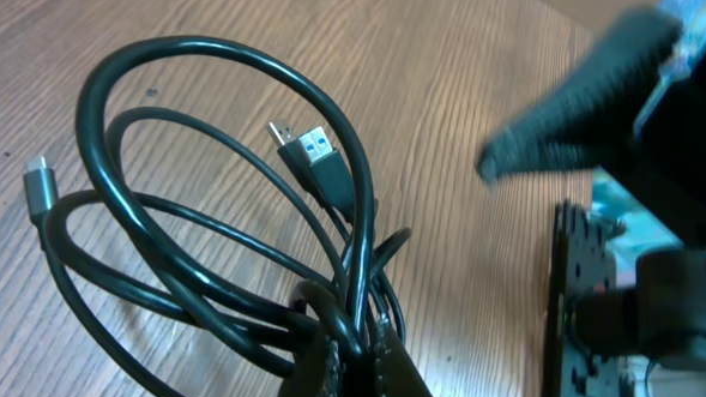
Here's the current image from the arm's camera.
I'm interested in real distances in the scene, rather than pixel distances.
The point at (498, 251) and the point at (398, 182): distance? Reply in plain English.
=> Measured point to point, the point at (498, 251) and the point at (398, 182) are 13.4 cm apart.
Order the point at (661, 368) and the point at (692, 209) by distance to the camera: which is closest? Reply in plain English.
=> For the point at (661, 368) versus the point at (692, 209), closer to the camera is the point at (692, 209).
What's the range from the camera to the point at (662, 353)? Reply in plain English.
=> The range from the camera to the point at (662, 353) is 27.6 cm.
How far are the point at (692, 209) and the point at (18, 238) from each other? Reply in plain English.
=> In the real scene, the point at (692, 209) and the point at (18, 238) are separated by 39.5 cm, point to point.
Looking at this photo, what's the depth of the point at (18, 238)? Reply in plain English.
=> The point at (18, 238) appears at a camera distance of 28.4 cm.
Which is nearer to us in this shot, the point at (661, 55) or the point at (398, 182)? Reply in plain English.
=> Of the point at (398, 182) and the point at (661, 55), the one nearer the lens is the point at (661, 55).
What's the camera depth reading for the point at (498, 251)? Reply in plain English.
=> The depth at the point at (498, 251) is 42.2 cm.
